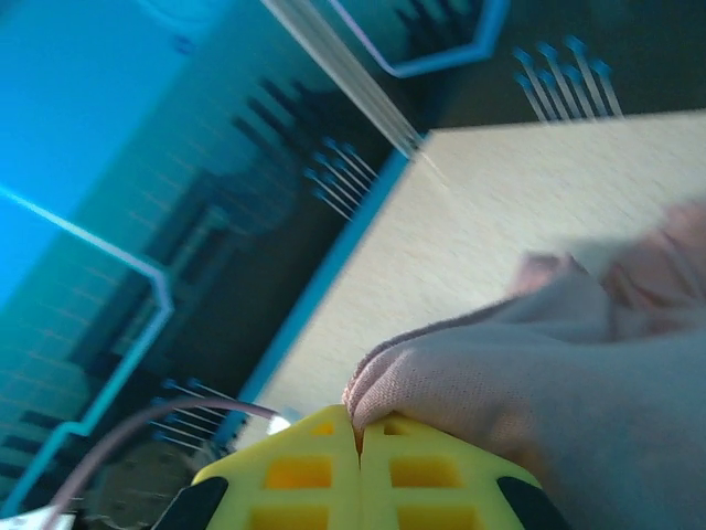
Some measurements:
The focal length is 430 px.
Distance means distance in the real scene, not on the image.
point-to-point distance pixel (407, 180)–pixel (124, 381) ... 61.5 cm
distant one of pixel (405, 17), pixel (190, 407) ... pixel (190, 407)
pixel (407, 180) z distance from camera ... 82.5 cm
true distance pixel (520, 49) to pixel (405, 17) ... 17.9 cm
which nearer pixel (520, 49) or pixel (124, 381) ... pixel (520, 49)
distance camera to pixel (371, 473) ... 6.4 cm
